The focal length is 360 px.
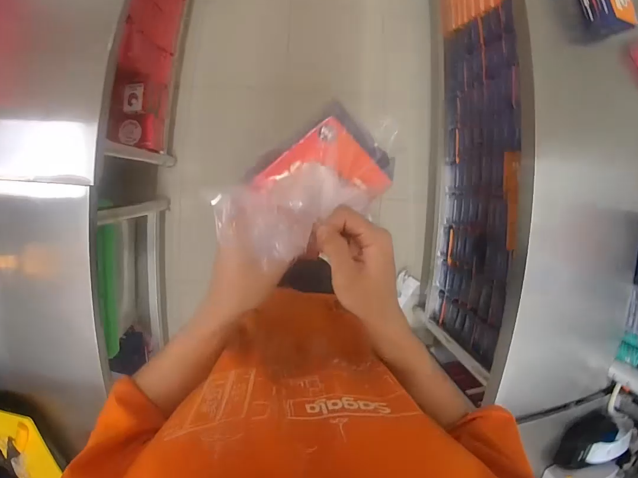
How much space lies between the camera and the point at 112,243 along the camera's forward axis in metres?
0.937

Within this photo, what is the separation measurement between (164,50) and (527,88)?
1.085 m

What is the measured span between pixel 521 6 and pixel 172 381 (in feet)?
3.207

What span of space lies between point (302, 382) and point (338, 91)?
1320 mm

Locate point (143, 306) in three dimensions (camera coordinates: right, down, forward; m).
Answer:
(-0.653, 0.268, 1.240)

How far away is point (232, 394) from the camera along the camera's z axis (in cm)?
27.2

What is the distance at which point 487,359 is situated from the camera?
36.50 inches

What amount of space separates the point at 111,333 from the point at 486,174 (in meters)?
1.233

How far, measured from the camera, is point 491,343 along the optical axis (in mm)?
924

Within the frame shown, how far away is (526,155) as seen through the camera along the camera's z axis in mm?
675

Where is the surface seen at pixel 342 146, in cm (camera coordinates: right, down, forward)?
(2.5, -9.7, 37.2)

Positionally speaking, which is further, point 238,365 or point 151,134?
point 151,134

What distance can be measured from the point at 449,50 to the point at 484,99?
355 mm

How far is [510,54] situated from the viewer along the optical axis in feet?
2.685

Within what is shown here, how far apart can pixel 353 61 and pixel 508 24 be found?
0.753m

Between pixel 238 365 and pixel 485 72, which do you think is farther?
pixel 485 72

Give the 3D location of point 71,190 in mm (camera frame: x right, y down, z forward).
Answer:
(-476, -79, 575)

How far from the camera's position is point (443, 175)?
128.9 cm

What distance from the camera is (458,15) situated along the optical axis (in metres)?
1.114

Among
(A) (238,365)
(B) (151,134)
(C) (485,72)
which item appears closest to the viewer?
(A) (238,365)

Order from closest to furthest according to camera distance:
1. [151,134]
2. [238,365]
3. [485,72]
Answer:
[238,365], [485,72], [151,134]

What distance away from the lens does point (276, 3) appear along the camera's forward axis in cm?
133.8

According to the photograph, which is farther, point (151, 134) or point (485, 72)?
point (151, 134)
